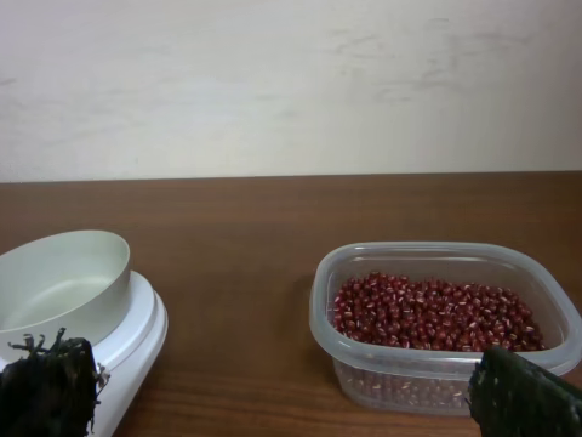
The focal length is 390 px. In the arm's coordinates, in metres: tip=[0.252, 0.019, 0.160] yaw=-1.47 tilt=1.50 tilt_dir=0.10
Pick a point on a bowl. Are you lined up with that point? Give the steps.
Bowl: pixel (52, 285)
Where the gripper would land, going straight down: below the image
Error right in the image ≈ -0.217 m
Error up in the image ≈ 0.200 m
Image right, in the arm's axes = (cos(yaw), sin(yaw)) = (cos(-1.47), sin(-1.47)) = (0.101, -0.995)
Image up, in the arm's axes = (-sin(yaw), cos(yaw)) = (0.995, 0.101)
Move = error right * image right + error up * image up = -0.217 * (0.101, -0.995) + 0.200 * (0.995, 0.101) = (0.177, 0.236) m
New position = tip + move = (0.252, 0.019) + (0.177, 0.236) = (0.429, 0.255) m
Length of the move = sqrt(0.177^2 + 0.236^2) = 0.295 m
Lined up (within 0.02 m)? 0.295 >= 0.02, so no
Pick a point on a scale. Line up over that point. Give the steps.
Scale: pixel (127, 350)
Where the gripper would land, going straight down: below the image
Error right in the image ≈ -0.132 m
Error up in the image ≈ 0.138 m
Image right, in the arm's axes = (cos(yaw), sin(yaw)) = (cos(-1.47), sin(-1.47)) = (0.101, -0.995)
Image up, in the arm's axes = (-sin(yaw), cos(yaw)) = (0.995, 0.101)
Move = error right * image right + error up * image up = -0.132 * (0.101, -0.995) + 0.138 * (0.995, 0.101) = (0.124, 0.145) m
New position = tip + move = (0.252, 0.019) + (0.124, 0.145) = (0.376, 0.164) m
Length of the move = sqrt(0.124^2 + 0.145^2) = 0.191 m
Already lined up (within 0.02 m)? 0.191 >= 0.02, so no
